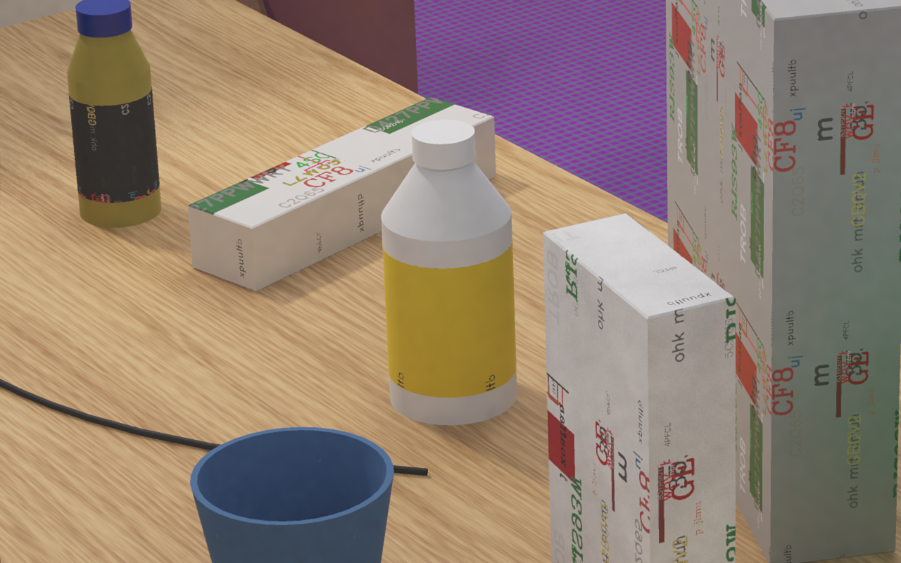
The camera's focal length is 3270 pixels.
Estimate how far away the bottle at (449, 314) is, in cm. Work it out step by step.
Physical size: about 14.8 cm
Edge pixels: (442, 119), (454, 425)
Size in the image = sqrt((454 - 442)^2 + (425 - 119)^2) = 306 px
Depth = focal length * physical size / size in the image = 3270 * 14.8 / 306 = 158.2 cm
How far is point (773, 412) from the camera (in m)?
1.42
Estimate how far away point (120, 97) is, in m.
1.78
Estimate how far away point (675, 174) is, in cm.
155.3
